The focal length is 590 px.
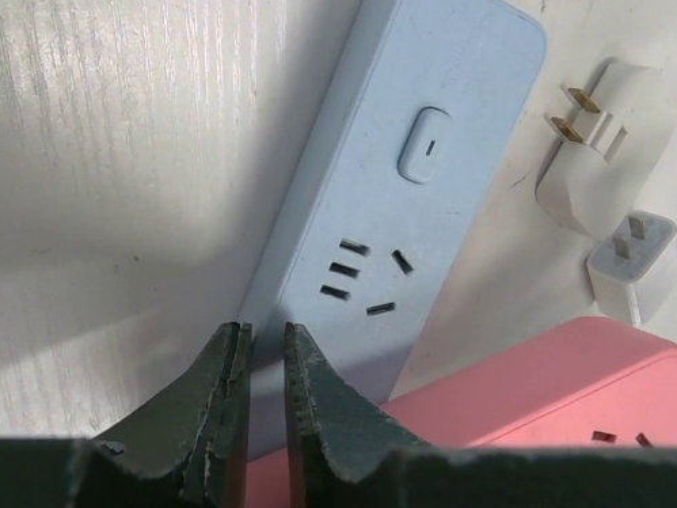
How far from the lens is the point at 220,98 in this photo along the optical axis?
146mm

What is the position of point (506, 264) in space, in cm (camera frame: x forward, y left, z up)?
(26.1, -6.8, -0.5)

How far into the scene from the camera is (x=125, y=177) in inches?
5.38

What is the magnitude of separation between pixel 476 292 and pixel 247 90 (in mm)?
143

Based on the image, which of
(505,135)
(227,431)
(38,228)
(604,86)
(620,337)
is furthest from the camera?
(604,86)

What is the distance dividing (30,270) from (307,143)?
76mm

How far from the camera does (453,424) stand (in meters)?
0.16

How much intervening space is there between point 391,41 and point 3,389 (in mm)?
122

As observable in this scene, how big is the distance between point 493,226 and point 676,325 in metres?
0.26

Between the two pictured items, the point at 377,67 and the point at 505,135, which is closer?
the point at 377,67

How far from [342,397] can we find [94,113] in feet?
0.27

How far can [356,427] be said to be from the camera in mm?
84

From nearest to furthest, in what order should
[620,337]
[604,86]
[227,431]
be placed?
[227,431]
[620,337]
[604,86]

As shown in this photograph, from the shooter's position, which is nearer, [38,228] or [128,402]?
[38,228]

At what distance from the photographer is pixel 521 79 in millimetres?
157

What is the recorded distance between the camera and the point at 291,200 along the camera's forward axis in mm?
159

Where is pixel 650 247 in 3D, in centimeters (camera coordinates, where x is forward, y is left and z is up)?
(29.0, -13.9, 0.3)

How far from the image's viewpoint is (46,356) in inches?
5.50

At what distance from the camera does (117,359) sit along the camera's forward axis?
6.05 inches

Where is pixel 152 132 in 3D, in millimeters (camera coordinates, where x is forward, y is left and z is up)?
(137, 45, 28)

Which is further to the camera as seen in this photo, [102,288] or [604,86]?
[604,86]

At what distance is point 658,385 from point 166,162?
0.15 meters

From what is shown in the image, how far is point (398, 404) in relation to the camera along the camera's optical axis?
165 millimetres
